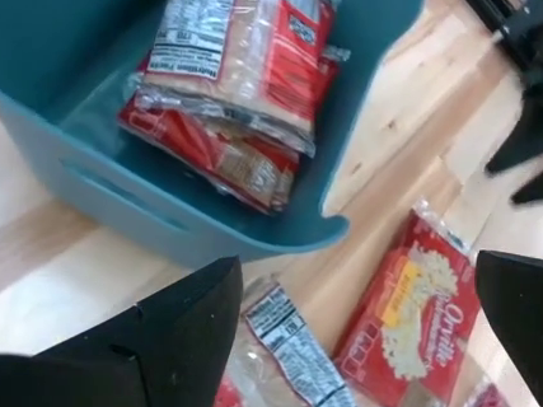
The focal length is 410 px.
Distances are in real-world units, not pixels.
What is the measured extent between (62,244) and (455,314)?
0.305 metres

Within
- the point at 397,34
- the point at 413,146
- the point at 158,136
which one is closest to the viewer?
the point at 158,136

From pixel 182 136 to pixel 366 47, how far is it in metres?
0.183

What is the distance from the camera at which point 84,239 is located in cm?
26.9

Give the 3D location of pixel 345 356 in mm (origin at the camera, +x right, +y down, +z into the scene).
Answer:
(55, 114, 303)

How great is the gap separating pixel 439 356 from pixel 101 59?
34.5cm

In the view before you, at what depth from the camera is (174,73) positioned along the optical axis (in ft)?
0.804

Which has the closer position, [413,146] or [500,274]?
[500,274]

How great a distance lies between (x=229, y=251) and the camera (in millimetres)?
197

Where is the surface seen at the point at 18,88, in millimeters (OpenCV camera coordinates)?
(-136, -63, 239)

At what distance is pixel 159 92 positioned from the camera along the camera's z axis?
249 mm

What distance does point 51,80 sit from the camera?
0.888ft

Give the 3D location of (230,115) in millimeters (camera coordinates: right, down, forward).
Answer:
(-24, -53, 253)

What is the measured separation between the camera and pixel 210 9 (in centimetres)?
26.0

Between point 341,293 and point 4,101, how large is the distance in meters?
0.256

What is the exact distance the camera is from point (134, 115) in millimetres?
258

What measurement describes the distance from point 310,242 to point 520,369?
0.392 feet

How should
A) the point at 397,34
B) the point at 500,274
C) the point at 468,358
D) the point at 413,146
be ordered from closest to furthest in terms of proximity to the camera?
the point at 500,274
the point at 397,34
the point at 468,358
the point at 413,146

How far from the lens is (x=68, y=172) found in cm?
20.0

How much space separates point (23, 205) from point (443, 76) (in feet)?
1.532

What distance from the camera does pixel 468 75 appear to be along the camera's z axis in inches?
20.84

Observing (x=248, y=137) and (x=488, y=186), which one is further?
(x=488, y=186)

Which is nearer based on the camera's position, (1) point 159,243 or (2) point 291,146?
(1) point 159,243
